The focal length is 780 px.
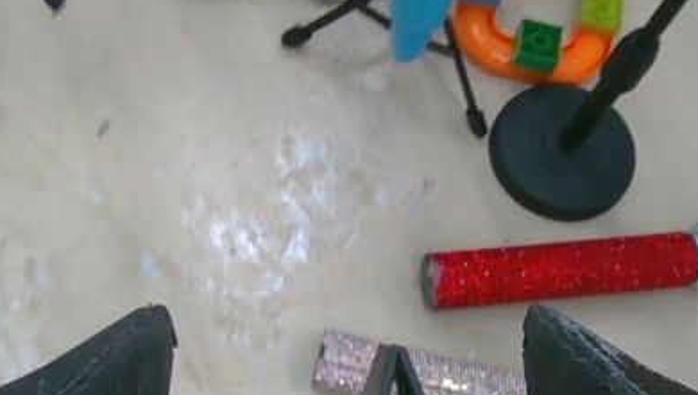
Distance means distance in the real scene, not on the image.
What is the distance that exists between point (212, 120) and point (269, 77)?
0.056m

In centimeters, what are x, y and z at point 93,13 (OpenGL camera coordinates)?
(-19.6, 14.1, -60.2)

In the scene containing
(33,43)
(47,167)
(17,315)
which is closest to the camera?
(17,315)

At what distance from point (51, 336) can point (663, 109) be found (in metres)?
0.482

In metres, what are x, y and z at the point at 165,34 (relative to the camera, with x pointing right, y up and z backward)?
(-0.140, 0.124, -0.600)

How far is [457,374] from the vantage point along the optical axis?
19.55 inches

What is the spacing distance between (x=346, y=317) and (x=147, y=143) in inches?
7.51

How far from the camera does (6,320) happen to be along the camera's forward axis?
505 millimetres

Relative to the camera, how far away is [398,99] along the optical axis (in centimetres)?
59.5

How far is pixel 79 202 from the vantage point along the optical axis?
542 mm

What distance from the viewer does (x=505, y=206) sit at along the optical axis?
0.568 meters

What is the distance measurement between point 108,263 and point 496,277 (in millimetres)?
261

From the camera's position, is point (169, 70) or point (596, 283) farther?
point (169, 70)

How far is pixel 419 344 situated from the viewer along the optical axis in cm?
52.3

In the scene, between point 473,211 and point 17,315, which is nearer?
point 17,315

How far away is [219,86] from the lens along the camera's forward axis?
1.922 ft

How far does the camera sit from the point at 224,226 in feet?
1.783

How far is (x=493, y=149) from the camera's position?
57.6 cm

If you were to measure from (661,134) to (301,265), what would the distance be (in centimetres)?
29.9

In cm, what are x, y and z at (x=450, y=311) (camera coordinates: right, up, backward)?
(6.9, -7.9, -53.3)

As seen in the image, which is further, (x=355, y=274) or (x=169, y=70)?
(x=169, y=70)

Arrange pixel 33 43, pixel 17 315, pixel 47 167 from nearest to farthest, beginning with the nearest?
pixel 17 315 < pixel 47 167 < pixel 33 43

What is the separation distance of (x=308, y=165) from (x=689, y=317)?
11.54 inches
